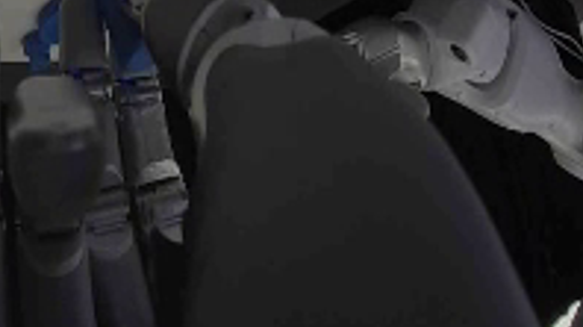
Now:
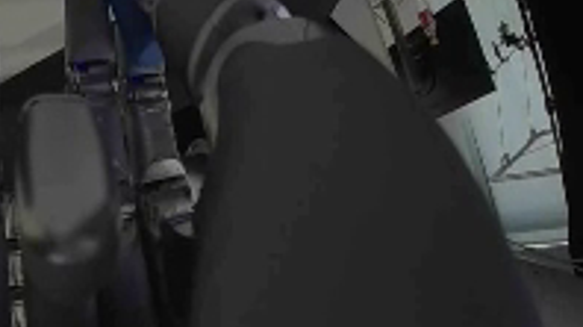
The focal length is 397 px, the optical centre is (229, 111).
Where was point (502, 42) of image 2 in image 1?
out of view
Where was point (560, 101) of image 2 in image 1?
out of view
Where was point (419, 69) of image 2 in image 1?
out of view
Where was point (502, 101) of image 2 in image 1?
out of view
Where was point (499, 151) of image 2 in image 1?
out of view
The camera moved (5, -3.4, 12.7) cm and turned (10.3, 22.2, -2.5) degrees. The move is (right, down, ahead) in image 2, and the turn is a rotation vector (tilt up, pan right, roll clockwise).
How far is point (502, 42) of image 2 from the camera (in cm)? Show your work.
Same point in image 1: out of view, so can't triangulate
Depth ≈ 310.8 cm
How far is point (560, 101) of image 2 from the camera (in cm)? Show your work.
Same point in image 1: out of view, so can't triangulate
Depth ≈ 95.0 cm
